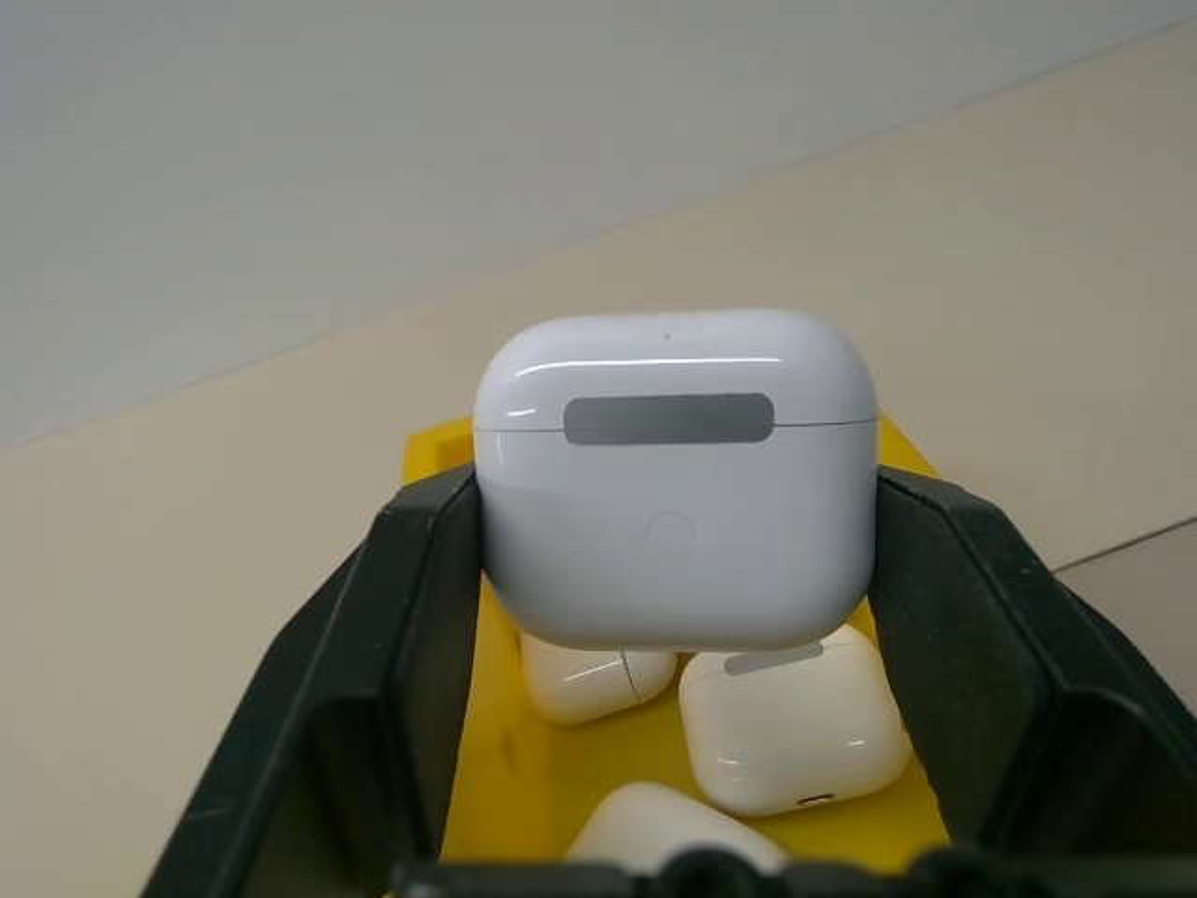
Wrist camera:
Relative to the camera, the white case at 679,463 sits at a depth of 8.6 cm.
Side to side, the width of the white case at 679,463 is about 4.7 cm.
